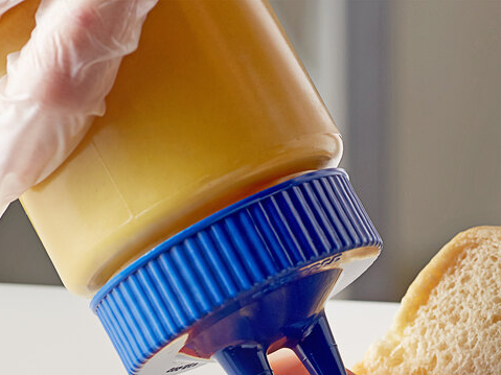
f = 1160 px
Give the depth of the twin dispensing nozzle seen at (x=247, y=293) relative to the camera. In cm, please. 25.4 cm
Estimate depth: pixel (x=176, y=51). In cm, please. 25.5 cm
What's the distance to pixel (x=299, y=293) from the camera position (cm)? 26.6 cm
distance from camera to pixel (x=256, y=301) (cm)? 26.1 cm
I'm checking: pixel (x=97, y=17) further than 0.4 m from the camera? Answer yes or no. No
